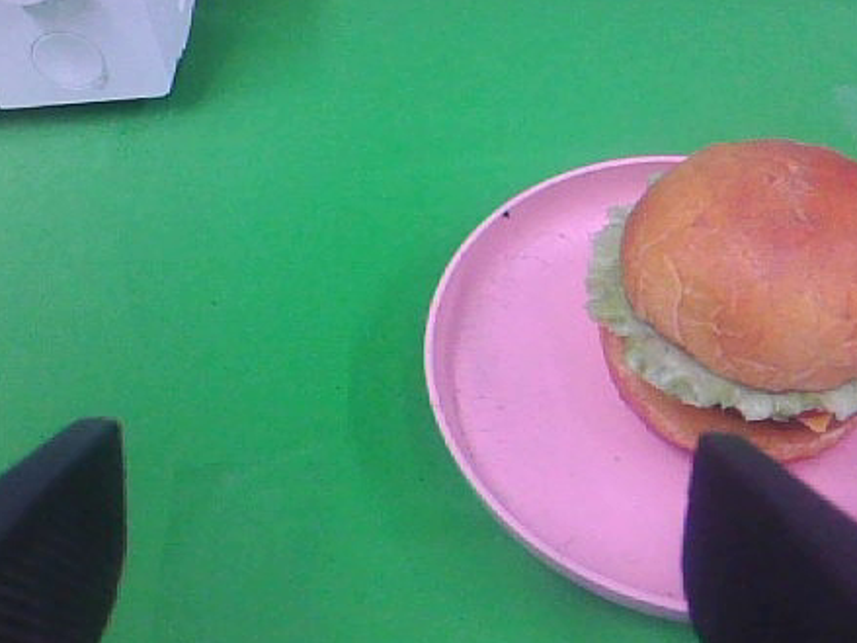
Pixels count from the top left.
Give the horizontal offset in the image from the fingertips to the burger near (772, 296). Measure in millimeters. No need to be exact. Answer in JSON. Count right as positive.
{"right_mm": 116}
the pink round plate near (533, 413) less than 160 millimeters from the end effector fingertips
Answer in JSON.
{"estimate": false}
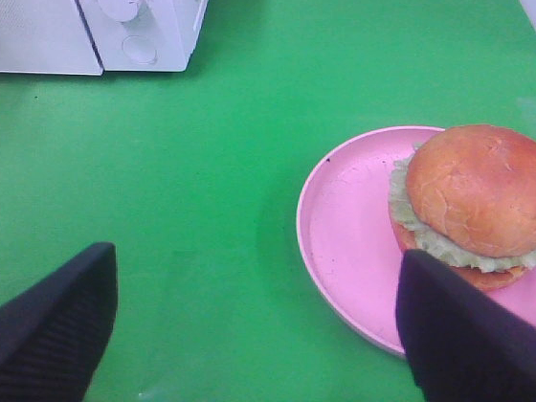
Give the horizontal offset in the image from the fingertips to the burger near (480, 201). Measure in millimeters. No need to be exact. Answer in JSON. Count right as positive.
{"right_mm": 143}
the pink plate near (348, 229) less than 700 millimeters from the end effector fingertips
Answer in JSON.
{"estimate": true}
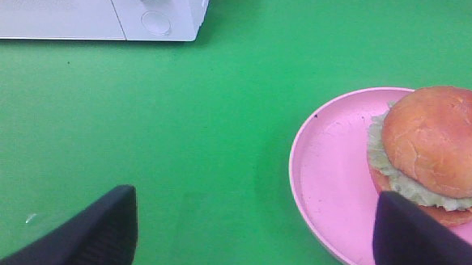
Give the horizontal offset in the image from the fingertips to the pink round plate near (332, 175). Measure in millimeters. No need to be exact. Answer in JSON. Count right as positive.
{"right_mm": 77}
the burger near (449, 151) less than 550 millimeters from the end effector fingertips
Answer in JSON.
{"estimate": true}
